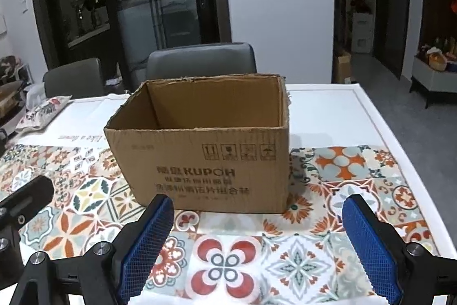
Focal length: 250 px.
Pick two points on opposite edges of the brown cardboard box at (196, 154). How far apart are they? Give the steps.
Physical size ≈ 20.4 cm
Opposite edges: (196, 78), (196, 210)
Size in pixels = 210 - 78 = 132 px
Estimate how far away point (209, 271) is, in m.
0.27
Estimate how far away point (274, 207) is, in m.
0.33
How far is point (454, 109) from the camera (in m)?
1.92
